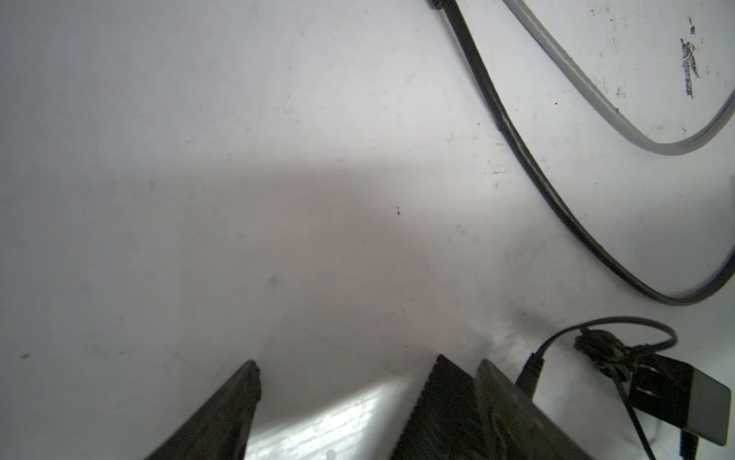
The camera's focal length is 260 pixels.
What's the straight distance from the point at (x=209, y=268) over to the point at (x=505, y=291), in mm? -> Looks like 142 millimetres.
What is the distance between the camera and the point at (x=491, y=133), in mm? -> About 142 millimetres.
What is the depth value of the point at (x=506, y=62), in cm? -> Its depth is about 14.9 centimetres.
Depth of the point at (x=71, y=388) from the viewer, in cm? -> 8.1 centimetres, roughly.
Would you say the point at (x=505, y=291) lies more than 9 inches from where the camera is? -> Nope.
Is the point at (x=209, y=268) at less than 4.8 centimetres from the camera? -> Nope.
